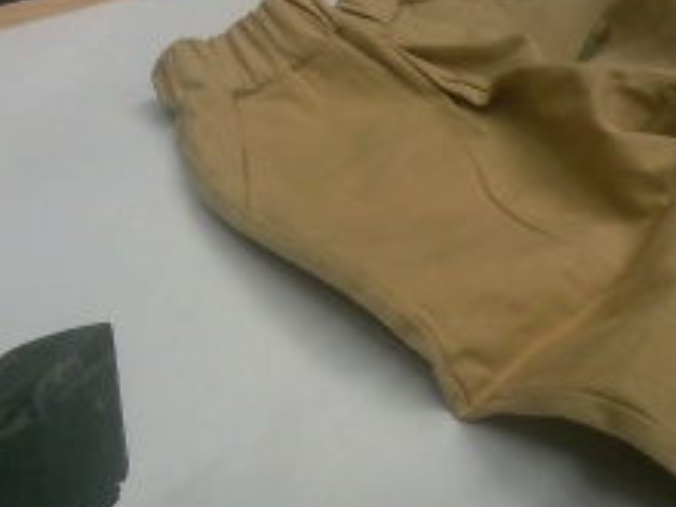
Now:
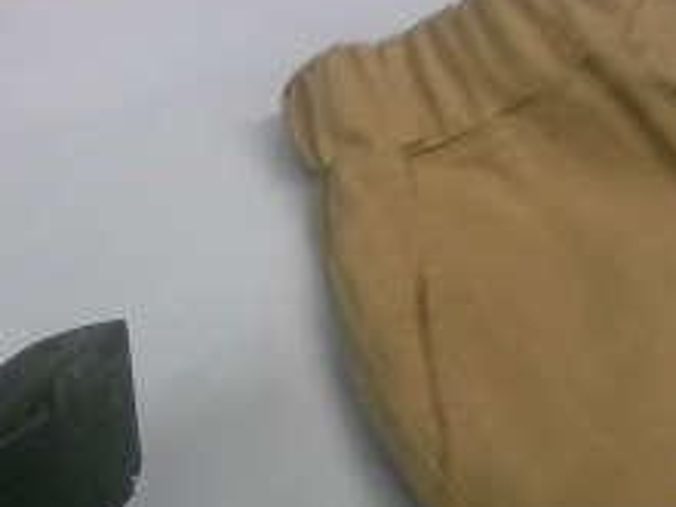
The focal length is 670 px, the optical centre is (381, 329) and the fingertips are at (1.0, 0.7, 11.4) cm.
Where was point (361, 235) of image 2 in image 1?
[203, 128]
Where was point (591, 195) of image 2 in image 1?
[352, 101]
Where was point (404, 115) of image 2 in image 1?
[229, 75]
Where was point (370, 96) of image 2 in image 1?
[206, 66]
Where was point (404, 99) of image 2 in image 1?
[228, 66]
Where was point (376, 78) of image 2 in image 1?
[209, 56]
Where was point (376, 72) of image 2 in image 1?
[209, 53]
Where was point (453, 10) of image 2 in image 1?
[252, 14]
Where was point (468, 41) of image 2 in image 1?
[263, 28]
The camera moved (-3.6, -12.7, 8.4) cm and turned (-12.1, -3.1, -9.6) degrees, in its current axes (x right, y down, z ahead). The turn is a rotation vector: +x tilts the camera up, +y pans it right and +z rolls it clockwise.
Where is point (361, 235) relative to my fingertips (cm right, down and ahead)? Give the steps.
Same point in image 1: (203, 128)
Lens distortion: small
Without the rotation = (203, 128) rotated by (12.1, 3.1, 9.6) degrees = (277, -62)
Disparity in y = -62 - 235 = -297 px
Pixels from centre = -62 - 329 = -391 px
Depth = (focal length * move down - pixels from centre * move ahead) / disparity = (670 * (-12.7) - (-391) * 8.4) / (-297) = (-8509 - (-3284.4)) / (-297) = -5224.6 / (-297) = 17.6 cm
Right of the camera = (x - centre x) * depth / focal length = (361 - 381) * 17.6 / 670 = -0.5 cm
Down from the camera = (y - centre y) * depth / focal length = (235 - 329) * 17.6 / 670 = -2.5 cm
Offset = (right, down, depth) - fingertips = (-0.5, -2.5, 17.6) - (1.0, 0.7, 11.4) = (-1.5, -3.2, 6.2) cm
Between the fingers? no
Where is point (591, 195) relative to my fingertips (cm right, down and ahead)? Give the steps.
Same point in image 1: (352, 101)
Lens distortion: small
Without the rotation = (352, 101) rotated by (12.1, 3.1, 9.6) degrees = (442, -70)
Disparity in y = -70 - 195 = -265 px
Pixels from centre = -70 - 329 = -399 px
Depth = (focal length * move down - pixels from centre * move ahead) / disparity = (670 * (-12.7) - (-399) * 8.4) / (-265) = (-8509 - (-3351.6)) / (-265) = -5157.4 / (-265) = 19.5 cm
Right of the camera = (x - centre x) * depth / focal length = (591 - 381) * 19.5 / 670 = 6.1 cm
Down from the camera = (y - centre y) * depth / focal length = (195 - 329) * 19.5 / 670 = -3.9 cm
Offset = (right, down, depth) - fingertips = (6.1, -3.9, 19.5) - (1.0, 0.7, 11.4) = (5.1, -4.6, 8.1) cm
Between the fingers? no
